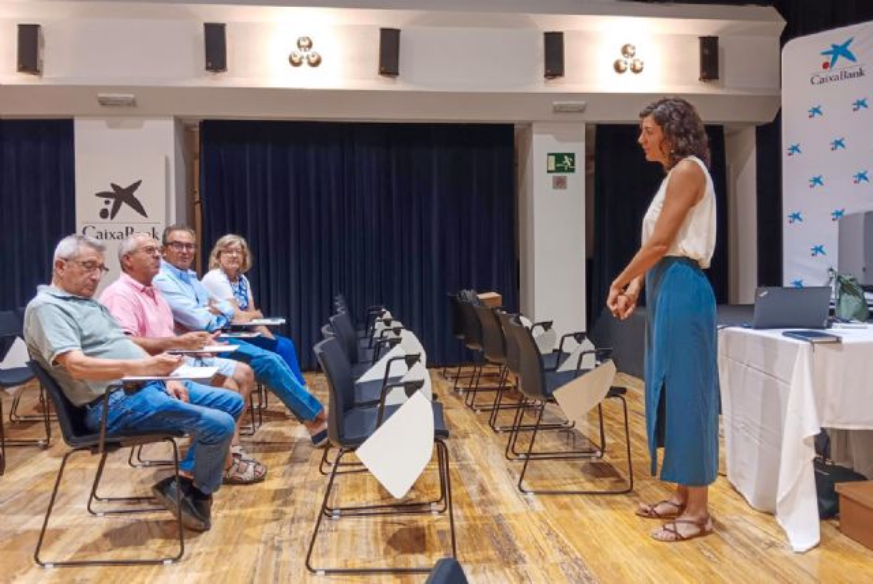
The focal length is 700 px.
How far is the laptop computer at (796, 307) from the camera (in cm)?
274.6
